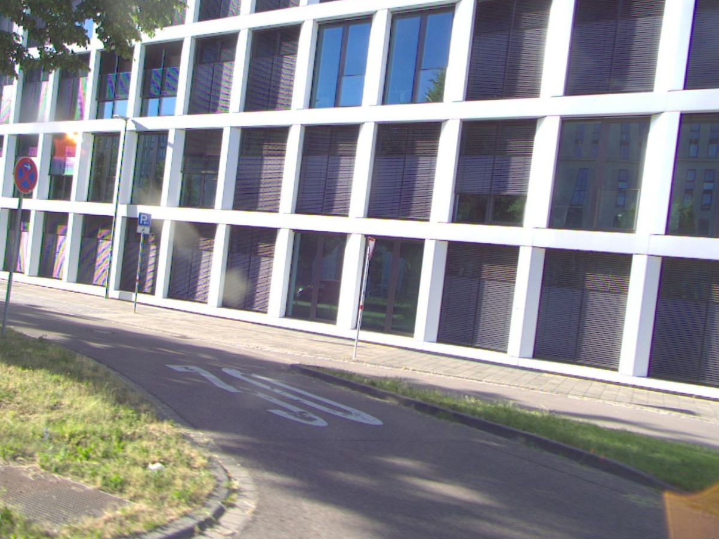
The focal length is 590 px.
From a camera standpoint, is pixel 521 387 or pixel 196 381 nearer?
pixel 196 381

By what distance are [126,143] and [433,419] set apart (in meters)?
19.6

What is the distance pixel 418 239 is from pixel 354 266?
2177 millimetres

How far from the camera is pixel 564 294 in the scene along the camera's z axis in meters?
16.2

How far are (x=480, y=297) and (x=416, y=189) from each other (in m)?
3.67

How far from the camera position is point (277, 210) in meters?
20.3

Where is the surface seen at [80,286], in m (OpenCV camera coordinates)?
(-11.89, 0.68, 24.01)

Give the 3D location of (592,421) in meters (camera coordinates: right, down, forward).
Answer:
(3.94, 2.51, 10.43)

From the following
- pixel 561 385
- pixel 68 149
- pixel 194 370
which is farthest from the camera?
pixel 68 149

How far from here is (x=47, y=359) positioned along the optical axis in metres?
7.92

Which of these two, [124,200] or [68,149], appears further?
[68,149]

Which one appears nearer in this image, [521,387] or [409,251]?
[521,387]

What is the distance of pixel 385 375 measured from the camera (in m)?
12.7

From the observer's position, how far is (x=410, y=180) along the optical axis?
18.3 m

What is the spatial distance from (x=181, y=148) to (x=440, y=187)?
34.5 ft

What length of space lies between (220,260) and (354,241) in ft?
17.6

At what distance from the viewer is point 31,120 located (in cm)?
2671

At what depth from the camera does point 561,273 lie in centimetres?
1629

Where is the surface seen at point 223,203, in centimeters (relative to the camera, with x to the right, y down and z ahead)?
(-495, -233, 2108)

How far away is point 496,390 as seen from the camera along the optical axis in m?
12.6

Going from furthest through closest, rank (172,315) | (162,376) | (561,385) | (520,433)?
(172,315) → (561,385) → (162,376) → (520,433)

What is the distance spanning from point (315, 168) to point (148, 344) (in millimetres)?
9564

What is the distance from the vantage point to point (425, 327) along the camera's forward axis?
17.5m
